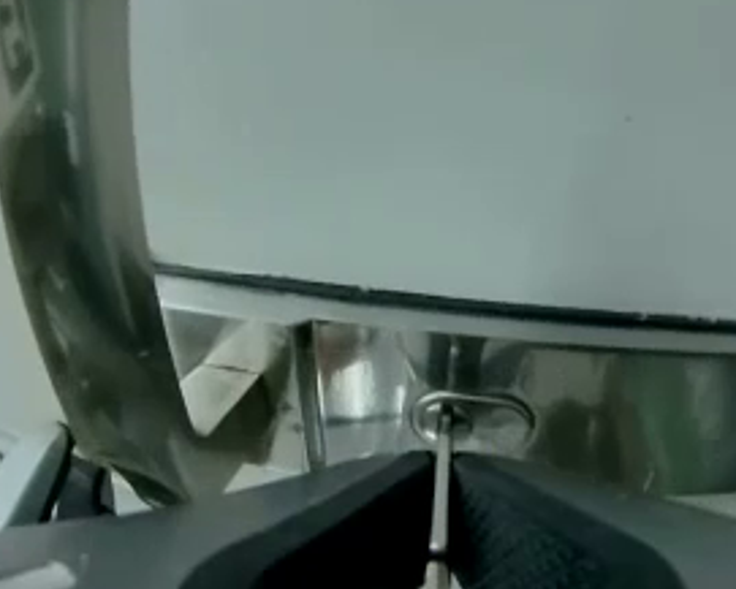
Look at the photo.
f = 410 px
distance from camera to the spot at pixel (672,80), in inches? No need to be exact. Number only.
4
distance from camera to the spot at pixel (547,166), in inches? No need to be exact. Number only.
4
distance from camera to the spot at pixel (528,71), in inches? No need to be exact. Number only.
4
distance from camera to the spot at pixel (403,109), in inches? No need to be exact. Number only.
5
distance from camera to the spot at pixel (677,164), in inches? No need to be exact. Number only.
4
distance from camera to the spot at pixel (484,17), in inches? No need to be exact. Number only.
4
